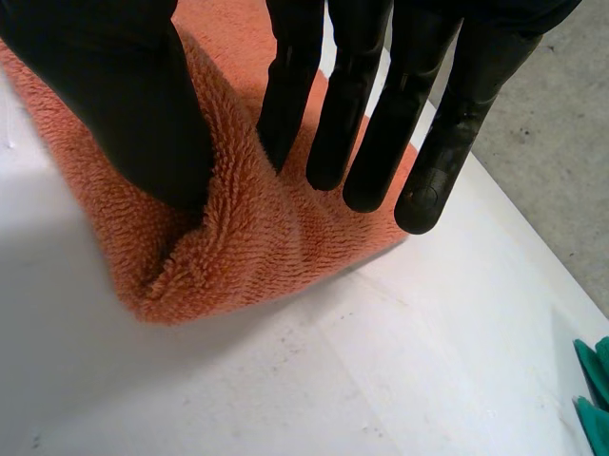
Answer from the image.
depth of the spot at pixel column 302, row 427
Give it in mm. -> It's about 128 mm away.
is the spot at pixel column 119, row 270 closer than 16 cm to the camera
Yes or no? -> Yes
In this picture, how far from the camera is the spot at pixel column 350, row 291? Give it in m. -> Somewhere near 0.189 m.
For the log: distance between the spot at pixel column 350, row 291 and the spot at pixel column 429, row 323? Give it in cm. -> Best guess: 6.3 cm.
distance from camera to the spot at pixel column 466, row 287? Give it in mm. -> 279 mm.
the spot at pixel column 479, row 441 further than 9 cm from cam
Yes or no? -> Yes
